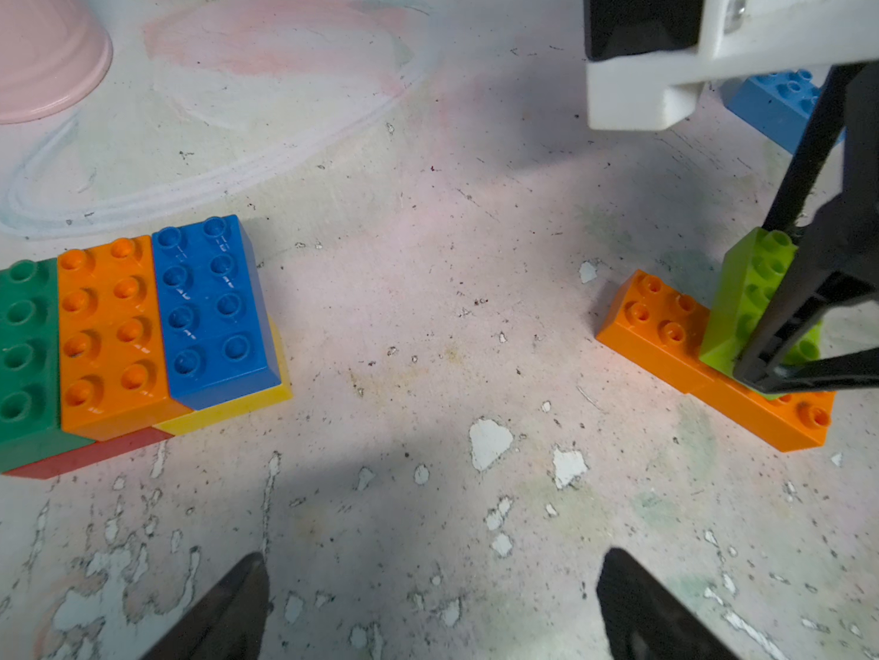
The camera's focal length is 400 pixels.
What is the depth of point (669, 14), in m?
0.093
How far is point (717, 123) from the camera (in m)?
0.253
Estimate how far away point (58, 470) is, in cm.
14.8
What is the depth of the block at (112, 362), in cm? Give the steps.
Physical size: about 6.4 cm
Endpoints: (86, 249), (129, 432)
Size in the image = sqrt((129 - 86)^2 + (432 - 249)^2) = 188 px
Distance = focal length * physical size / size in the image = 400 * 6.4 / 188 = 13.6 cm
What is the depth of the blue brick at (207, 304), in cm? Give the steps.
Physical size: about 6.5 cm
Endpoints: (191, 224), (228, 399)
Size in the image = sqrt((228 - 191)^2 + (399 - 224)^2) = 179 px
Distance = focal length * physical size / size in the image = 400 * 6.5 / 179 = 14.5 cm
